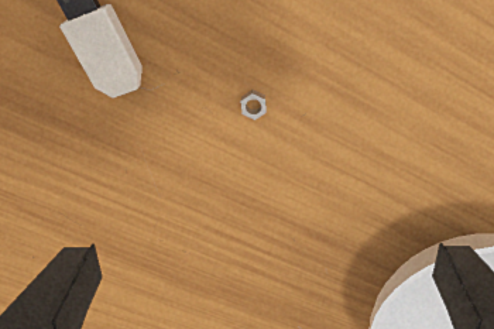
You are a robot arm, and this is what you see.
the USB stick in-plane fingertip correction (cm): 6 left, 2 up
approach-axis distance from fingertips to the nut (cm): 10
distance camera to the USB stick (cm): 17
